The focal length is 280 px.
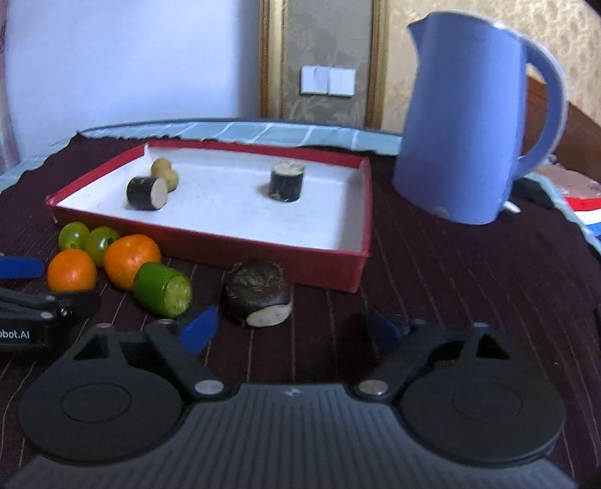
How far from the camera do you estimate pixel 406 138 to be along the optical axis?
30.3 cm

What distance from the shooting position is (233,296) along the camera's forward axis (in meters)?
0.155

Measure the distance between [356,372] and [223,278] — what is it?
11.0cm

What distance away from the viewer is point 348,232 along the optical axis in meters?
0.242

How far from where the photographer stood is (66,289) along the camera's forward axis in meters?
0.145

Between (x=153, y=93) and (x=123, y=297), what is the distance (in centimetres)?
98.1

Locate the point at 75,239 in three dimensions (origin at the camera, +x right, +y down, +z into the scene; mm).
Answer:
(-188, 0, 189)

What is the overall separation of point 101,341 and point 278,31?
2.960ft

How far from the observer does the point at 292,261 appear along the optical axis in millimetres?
176

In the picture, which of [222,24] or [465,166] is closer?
[465,166]

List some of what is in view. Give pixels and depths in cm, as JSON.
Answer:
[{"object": "dark brown cut fruit", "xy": [259, 293], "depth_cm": 15.5}, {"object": "blue kettle", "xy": [477, 124], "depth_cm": 21.9}]

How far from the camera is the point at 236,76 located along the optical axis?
33.38 inches

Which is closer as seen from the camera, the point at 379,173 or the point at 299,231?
the point at 299,231

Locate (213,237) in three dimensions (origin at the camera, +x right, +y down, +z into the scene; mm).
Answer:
(-51, -2, 177)

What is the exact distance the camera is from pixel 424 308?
169 millimetres

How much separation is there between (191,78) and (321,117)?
490 mm

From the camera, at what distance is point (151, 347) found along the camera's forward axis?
7.4 cm
